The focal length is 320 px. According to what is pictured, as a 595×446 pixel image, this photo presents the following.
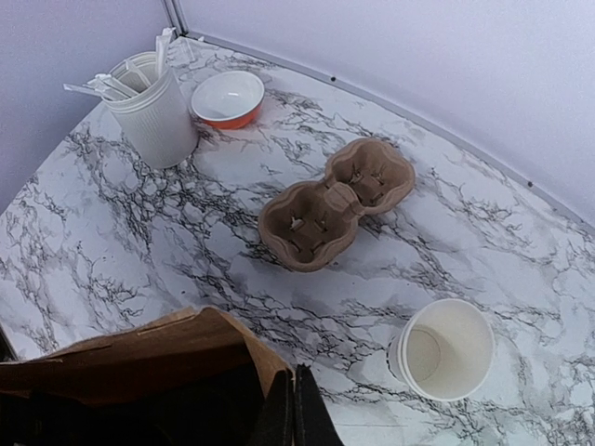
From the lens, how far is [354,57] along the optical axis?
1.667ft

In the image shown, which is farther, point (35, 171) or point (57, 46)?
point (35, 171)

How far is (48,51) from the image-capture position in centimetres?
45.3

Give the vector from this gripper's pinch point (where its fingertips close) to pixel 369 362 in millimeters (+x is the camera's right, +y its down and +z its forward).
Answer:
(92, 116, 251)

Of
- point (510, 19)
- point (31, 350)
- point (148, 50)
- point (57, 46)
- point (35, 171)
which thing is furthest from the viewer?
point (148, 50)

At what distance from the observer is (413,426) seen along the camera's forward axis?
30.4 centimetres

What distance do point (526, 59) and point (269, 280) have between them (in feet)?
1.505

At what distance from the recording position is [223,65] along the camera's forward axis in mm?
591

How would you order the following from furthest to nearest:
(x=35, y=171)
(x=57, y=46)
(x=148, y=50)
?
(x=148, y=50)
(x=35, y=171)
(x=57, y=46)

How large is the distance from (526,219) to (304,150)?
1.217 ft

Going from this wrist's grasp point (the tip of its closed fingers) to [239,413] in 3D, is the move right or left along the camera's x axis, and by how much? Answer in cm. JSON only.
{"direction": "left", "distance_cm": 5.6}

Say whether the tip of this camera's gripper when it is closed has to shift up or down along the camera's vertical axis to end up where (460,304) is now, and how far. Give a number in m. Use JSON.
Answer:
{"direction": "down", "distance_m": 0.023}

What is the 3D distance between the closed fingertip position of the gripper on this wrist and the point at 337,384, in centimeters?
28.4

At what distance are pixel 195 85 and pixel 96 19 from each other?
0.288 metres

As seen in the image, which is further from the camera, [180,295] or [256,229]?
[256,229]

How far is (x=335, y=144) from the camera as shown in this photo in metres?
0.483

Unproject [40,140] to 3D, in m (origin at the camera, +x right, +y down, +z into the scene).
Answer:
(-0.548, -0.175, 0.543)

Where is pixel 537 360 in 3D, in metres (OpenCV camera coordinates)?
(0.338, 0.191, 0.318)

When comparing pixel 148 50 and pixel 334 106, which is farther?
pixel 148 50

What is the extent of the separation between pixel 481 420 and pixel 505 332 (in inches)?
4.74

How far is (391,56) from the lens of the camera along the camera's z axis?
0.459 meters

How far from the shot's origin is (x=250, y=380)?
0.321 meters

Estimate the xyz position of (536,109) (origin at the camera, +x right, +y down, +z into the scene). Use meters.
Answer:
(0.362, -0.163, 0.353)

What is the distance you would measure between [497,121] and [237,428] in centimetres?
56.0

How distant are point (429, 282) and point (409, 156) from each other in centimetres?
19.7

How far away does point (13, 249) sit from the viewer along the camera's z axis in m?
0.439

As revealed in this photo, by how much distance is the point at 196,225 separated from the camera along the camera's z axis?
437mm
